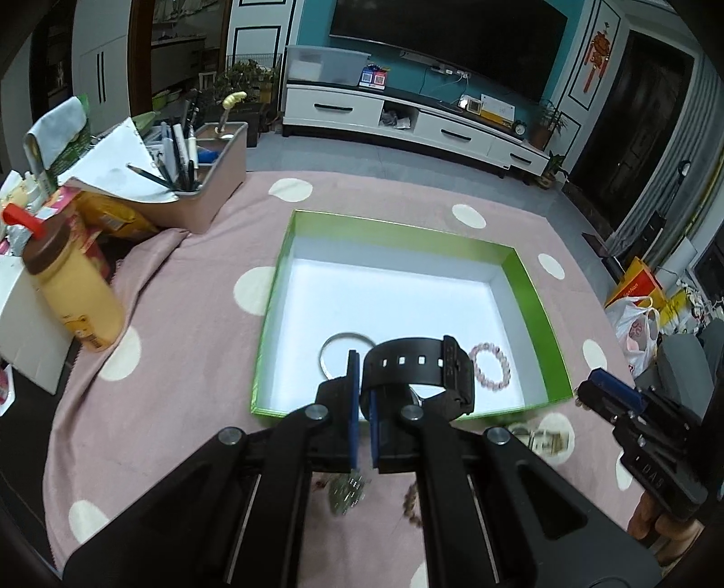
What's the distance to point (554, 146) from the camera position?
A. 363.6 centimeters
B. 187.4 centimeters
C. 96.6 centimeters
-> B.
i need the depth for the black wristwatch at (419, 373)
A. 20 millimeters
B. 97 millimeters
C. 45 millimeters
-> B.
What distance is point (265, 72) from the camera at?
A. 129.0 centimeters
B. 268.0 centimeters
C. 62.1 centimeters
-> A.
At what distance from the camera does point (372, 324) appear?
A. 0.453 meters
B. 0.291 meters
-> B.
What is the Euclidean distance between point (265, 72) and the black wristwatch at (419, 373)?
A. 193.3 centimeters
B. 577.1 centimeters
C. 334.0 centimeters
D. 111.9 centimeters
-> A.
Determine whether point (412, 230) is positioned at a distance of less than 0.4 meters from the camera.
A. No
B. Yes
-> B.
